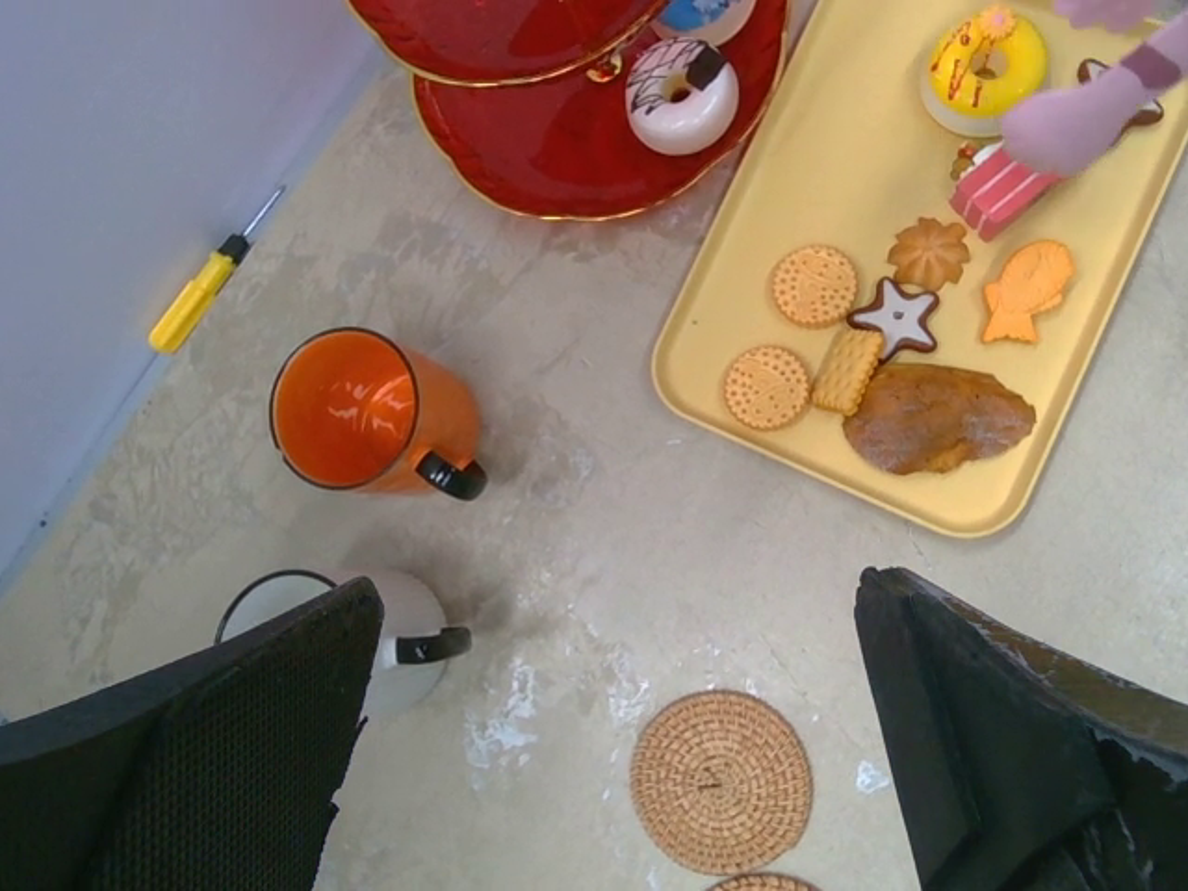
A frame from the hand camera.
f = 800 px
Input: For the white mug at (422, 641) and the orange mug at (374, 416), whose distance to the camera is larger? Format: JSON
Output: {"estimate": "orange mug"}
Input: narrower than 20 centimetres, the orange mug at (374, 416)? Format: JSON
Output: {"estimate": true}
Input: What is the distance between the camera and the yellow screwdriver? I need it in centimetres. Format: JSON
Output: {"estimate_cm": 54.7}
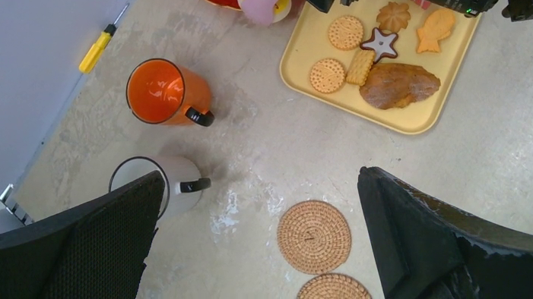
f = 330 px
Input: For the white mug at (185, 184) and the yellow screwdriver, whose distance to the camera is larger? Format: JSON
Output: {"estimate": "yellow screwdriver"}
Input: What is the distance between the camera and the star? I need it in centimetres. Format: JSON
Output: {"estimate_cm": 43.8}
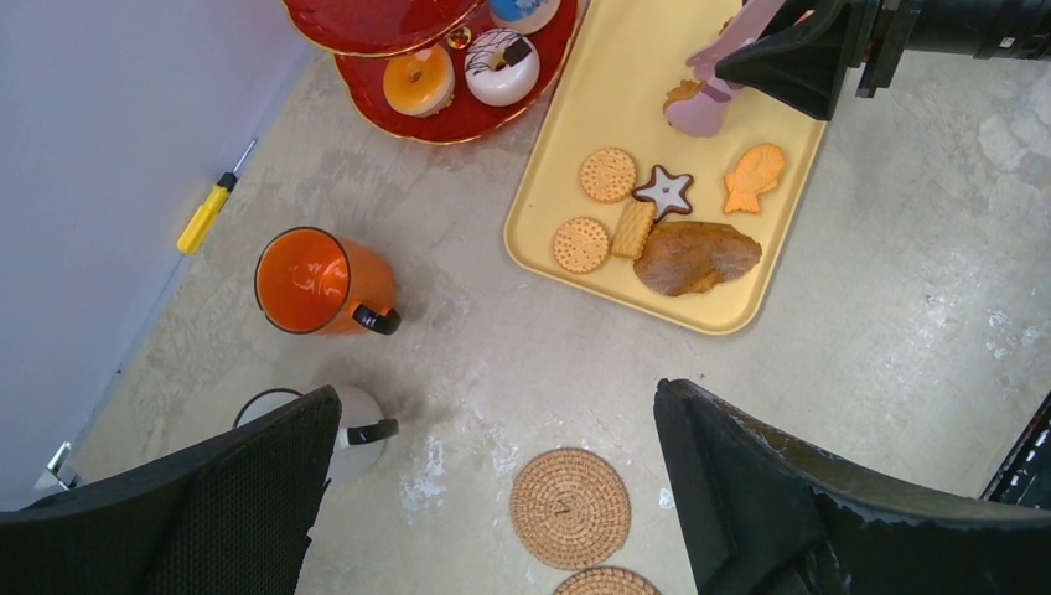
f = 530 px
Input: For the white mug at (366, 430) and the yellow screwdriver, whose distance to the camera is larger? Format: JSON
Output: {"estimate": "yellow screwdriver"}
Input: What is the distance between the camera and the orange mug at (322, 278)? I need it in centimetres. Format: JSON
Output: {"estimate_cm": 47.9}
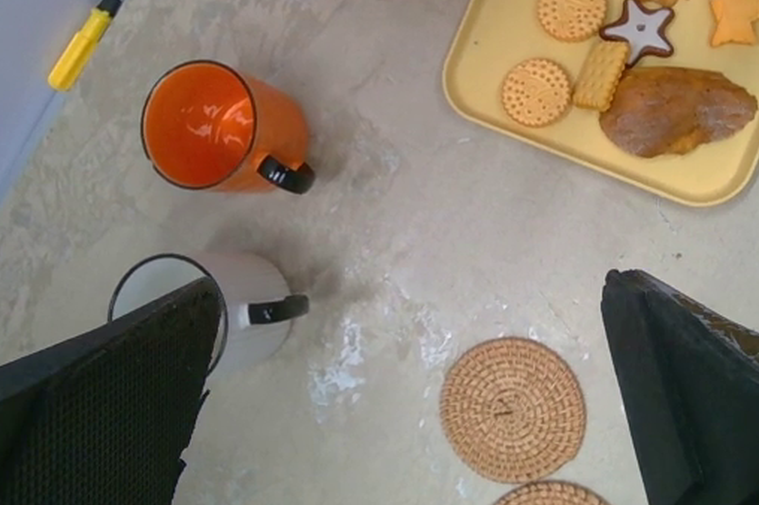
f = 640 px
Input: For the white mug at (262, 305) and the orange mug at (223, 126), whose distance to the camera is larger? Format: JSON
Output: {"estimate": "orange mug"}
Input: What is the distance between the camera and the star at (641, 26)? I need it in centimetres. Format: JSON
Output: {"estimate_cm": 43.9}
